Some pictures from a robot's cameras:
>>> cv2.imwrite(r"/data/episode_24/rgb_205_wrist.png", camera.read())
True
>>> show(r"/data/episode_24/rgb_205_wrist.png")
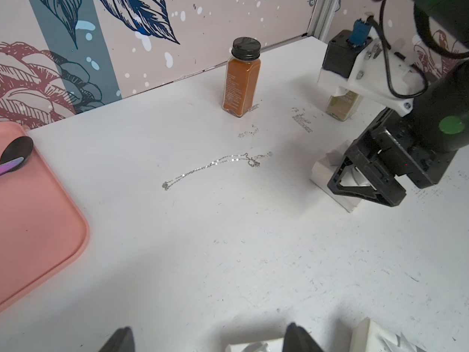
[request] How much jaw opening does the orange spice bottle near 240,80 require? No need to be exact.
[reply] ~5 cm
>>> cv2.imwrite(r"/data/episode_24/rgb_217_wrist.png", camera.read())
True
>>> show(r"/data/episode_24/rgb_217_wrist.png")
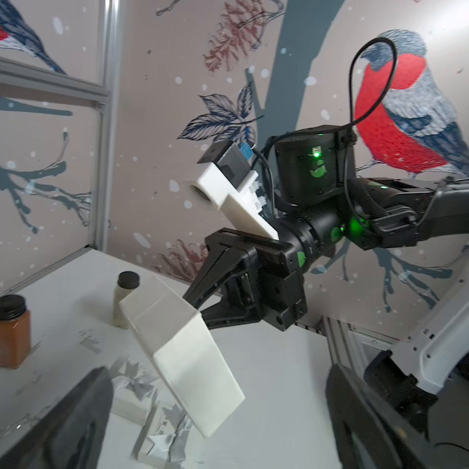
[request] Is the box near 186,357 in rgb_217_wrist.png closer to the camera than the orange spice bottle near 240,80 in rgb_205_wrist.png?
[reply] Yes
